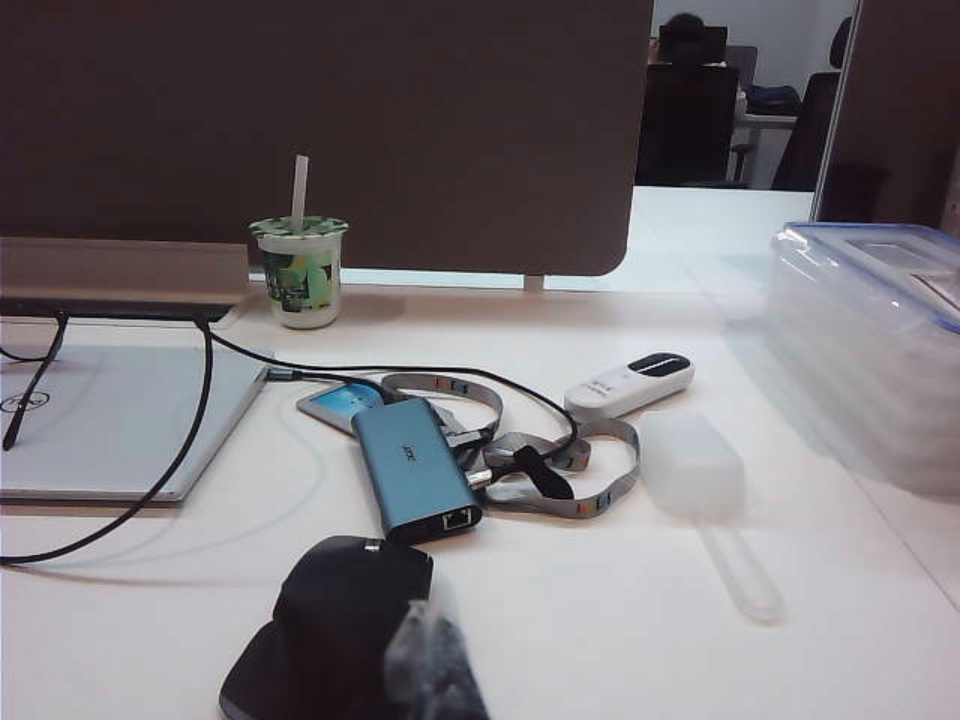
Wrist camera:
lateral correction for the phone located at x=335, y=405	left
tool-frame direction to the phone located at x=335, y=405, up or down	down
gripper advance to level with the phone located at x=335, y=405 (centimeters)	35.7
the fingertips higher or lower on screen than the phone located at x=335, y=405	lower
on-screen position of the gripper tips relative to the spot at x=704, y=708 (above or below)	above
